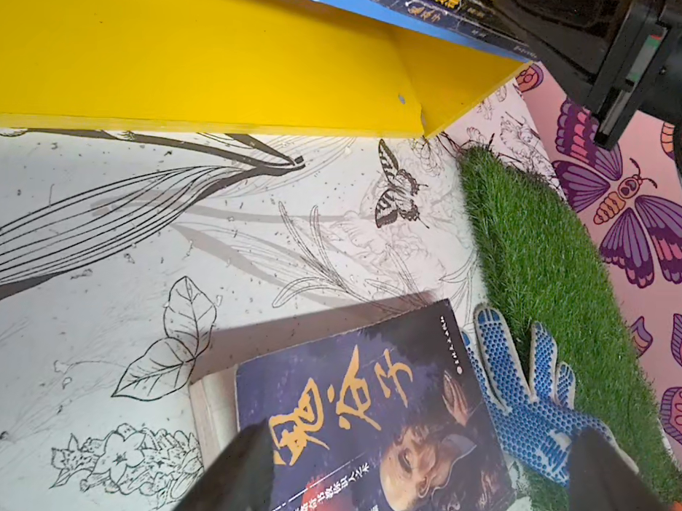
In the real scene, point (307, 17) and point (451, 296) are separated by 27 centimetres, point to point.
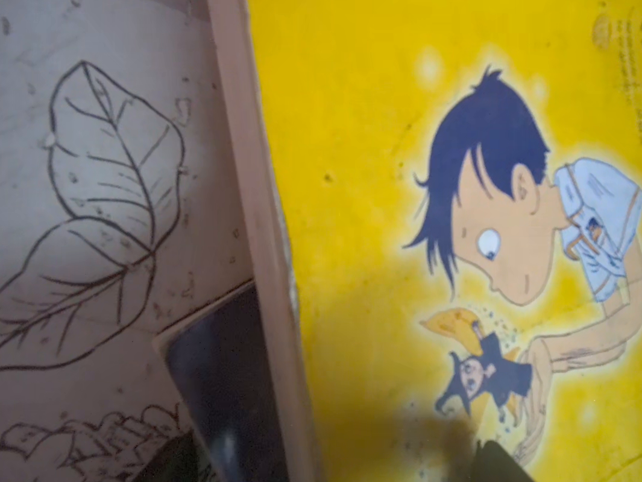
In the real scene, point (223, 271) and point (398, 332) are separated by 5 centimetres, point to point.
